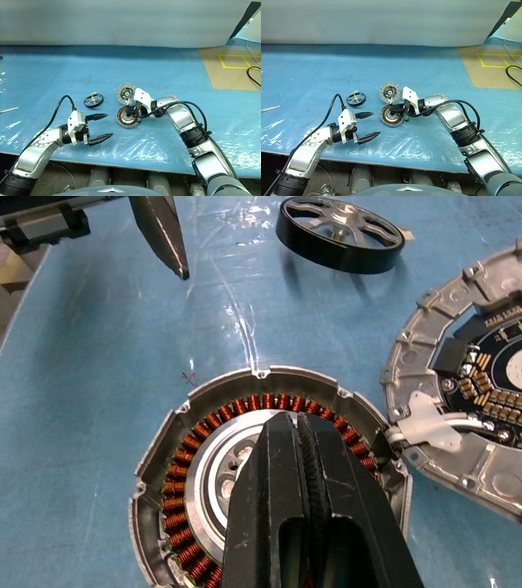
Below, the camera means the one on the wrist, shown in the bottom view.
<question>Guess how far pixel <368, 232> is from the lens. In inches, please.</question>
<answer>8.3 inches</answer>
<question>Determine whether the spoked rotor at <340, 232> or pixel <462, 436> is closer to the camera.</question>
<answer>pixel <462, 436></answer>
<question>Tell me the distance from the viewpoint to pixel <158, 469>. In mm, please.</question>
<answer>122 millimeters</answer>
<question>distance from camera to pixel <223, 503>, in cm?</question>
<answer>11.2 centimeters</answer>
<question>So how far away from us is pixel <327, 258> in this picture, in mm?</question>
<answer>194 millimeters</answer>
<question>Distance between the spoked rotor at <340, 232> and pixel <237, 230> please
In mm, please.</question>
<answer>96 millimeters</answer>
